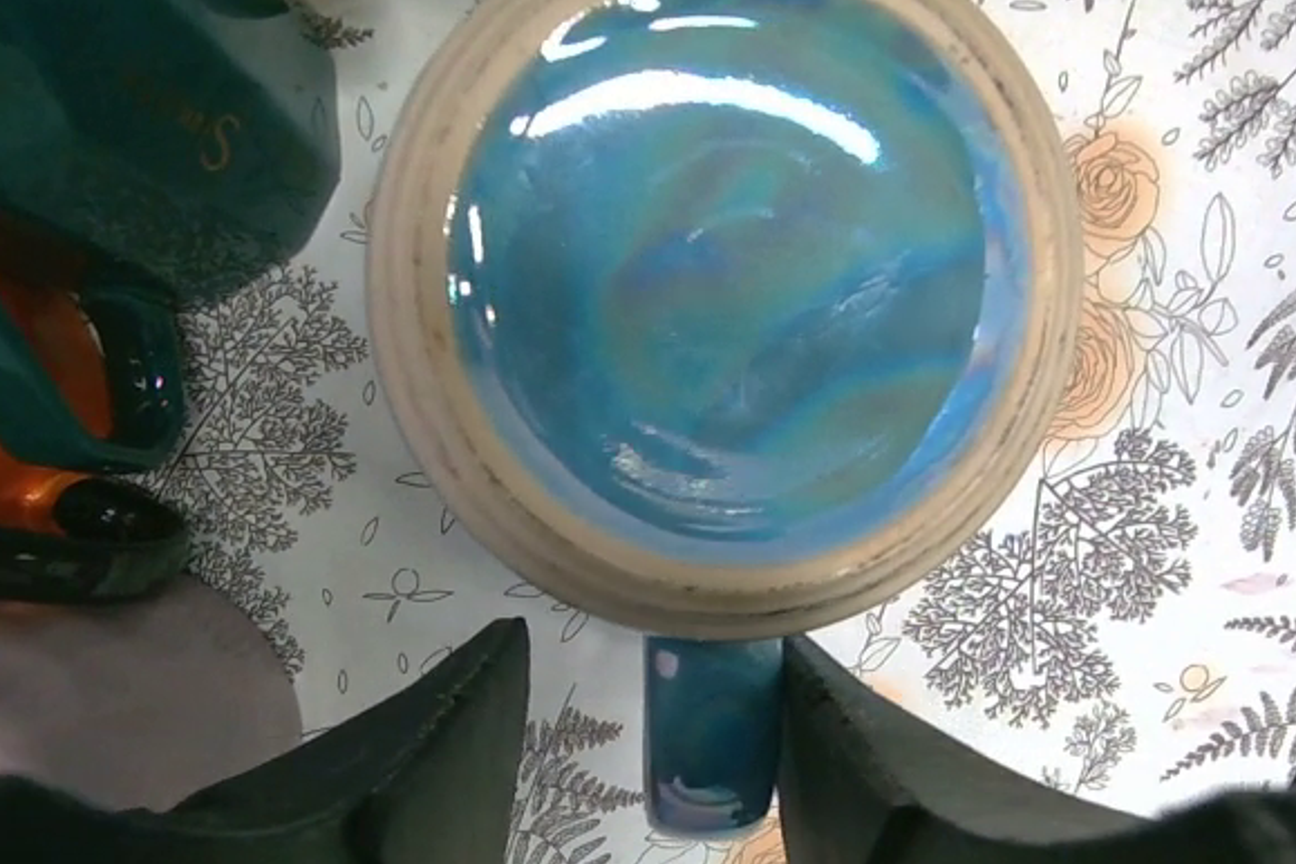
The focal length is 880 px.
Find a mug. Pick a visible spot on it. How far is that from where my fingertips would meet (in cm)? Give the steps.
Where the fingertips would meet: at (643, 645), depth ≈ 14.9 cm
Mug: at (724, 254), depth ≈ 9.5 cm
Forward = object depth − fingertip depth = 9.5 − 14.9 = -5.4 cm
Right of the fingertips ≈ 0.9 cm
Down from the fingertips ≈ -5.0 cm
Straight-line distance = √(forward² + right² + down²) = √((-5.4)² + 0.9² + (-5.0)²) = 7.4 cm
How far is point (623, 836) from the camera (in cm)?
22.2
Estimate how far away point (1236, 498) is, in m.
0.219
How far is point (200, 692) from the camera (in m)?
0.178
